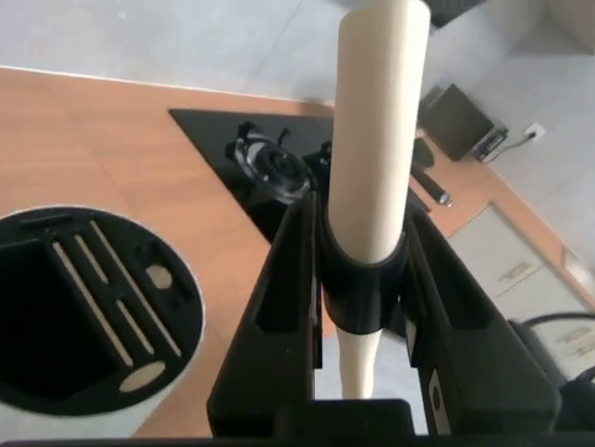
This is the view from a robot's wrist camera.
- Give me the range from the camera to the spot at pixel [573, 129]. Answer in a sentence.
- Seen from the camera, the spot at pixel [573, 129] lies at a depth of 143.4 centimetres.
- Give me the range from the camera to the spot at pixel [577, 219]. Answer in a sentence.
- Seen from the camera, the spot at pixel [577, 219] lies at a depth of 148.2 centimetres.
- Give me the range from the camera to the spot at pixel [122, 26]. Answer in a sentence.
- Seen from the camera, the spot at pixel [122, 26] lies at a depth of 68.0 centimetres.
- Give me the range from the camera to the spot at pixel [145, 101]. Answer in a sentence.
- Seen from the camera, the spot at pixel [145, 101] lies at a depth of 75.3 centimetres.
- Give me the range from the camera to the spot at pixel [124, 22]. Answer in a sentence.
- Seen from the camera, the spot at pixel [124, 22] lies at a depth of 67.6 centimetres.
